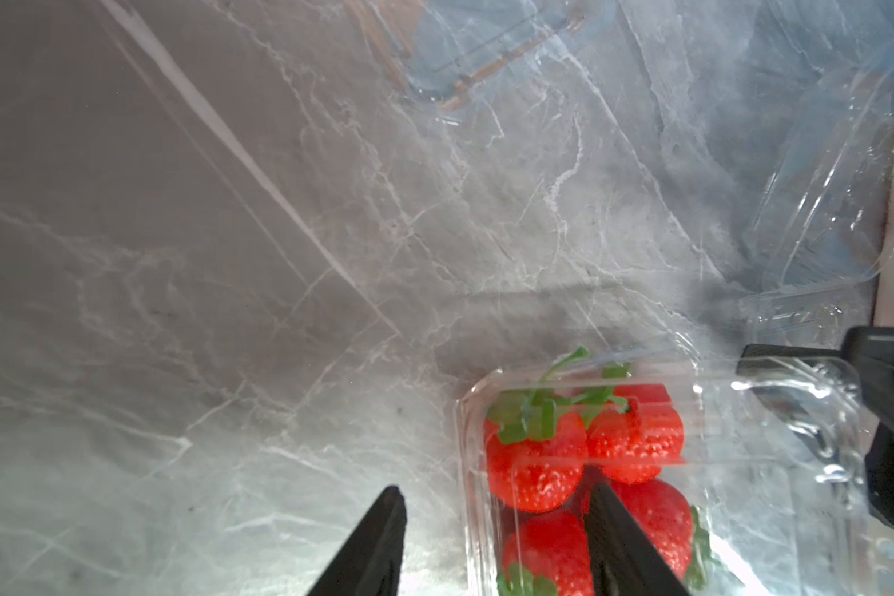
up-down alignment to the container at (463, 16), tool frame (centimeters) = up 11.0
Camera frame vertical offset sign from the gripper's centerline for the strawberry at (547, 559) = down
lateral correction for the strawberry at (547, 559) = right
the strawberry at (547, 559) z-depth (centimeters) = 12.9
the container at (463, 16) offset from gripper (L/R) (centimeters) = left 1.6
end effector to the container at (463, 16) axial (centimeters) = 12.4
